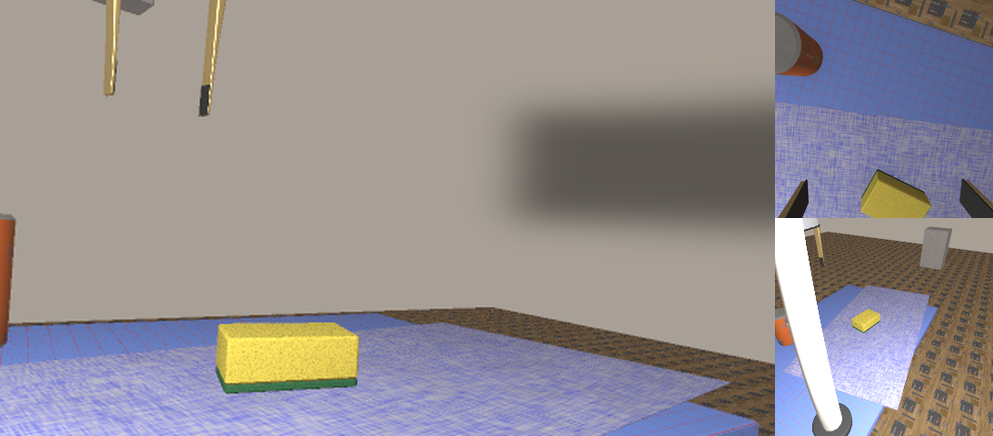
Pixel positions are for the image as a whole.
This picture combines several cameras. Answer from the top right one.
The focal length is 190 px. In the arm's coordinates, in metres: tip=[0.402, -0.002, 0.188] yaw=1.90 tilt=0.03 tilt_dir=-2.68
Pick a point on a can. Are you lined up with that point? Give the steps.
Can: pixel (779, 46)
Where the gripper would land: (870, 117)
Offset right in the image ≈ -0.103 m
Offset up in the image ≈ 0.100 m
Image right, in the arm's axes = (cos(yaw), sin(yaw)) = (cos(1.90), sin(1.90)) = (-0.323, 0.946)
Image up, in the arm's axes = (-sin(yaw), cos(yaw)) = (-0.946, -0.323)
Move = offset right × image right + offset up × image up = -0.103 × (-0.323, 0.946) + 0.100 × (-0.946, -0.323) = (-0.061, -0.130) m
New position = tip + move = (0.402, -0.002) + (-0.061, -0.130) = (0.341, -0.132) m
Length of the move = √((-0.061)² + (-0.130)²) = 0.144 m
Lined up (within 0.02 m)? 0.144 ≥ 0.02, so no
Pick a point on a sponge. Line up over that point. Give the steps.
Sponge: pixel (893, 198)
Where the gripper would land: (870, 117)
Offset right in the image ≈ 0.039 m
Offset up in the image ≈ -0.132 m
Image right, in the arm's axes = (cos(yaw), sin(yaw)) = (cos(1.90), sin(1.90)) = (-0.323, 0.946)
Image up, in the arm's axes = (-sin(yaw), cos(yaw)) = (-0.946, -0.323)
Move = offset right × image right + offset up × image up = 0.039 × (-0.323, 0.946) + (-0.132) × (-0.946, -0.323) = (0.112, 0.080) m
New position = tip + move = (0.402, -0.002) + (0.112, 0.080) = (0.514, 0.078) m
Length of the move = √(0.112² + 0.080²) = 0.138 m
Lined up before moving (within 0.02 m)? 0.138 ≥ 0.02, so no
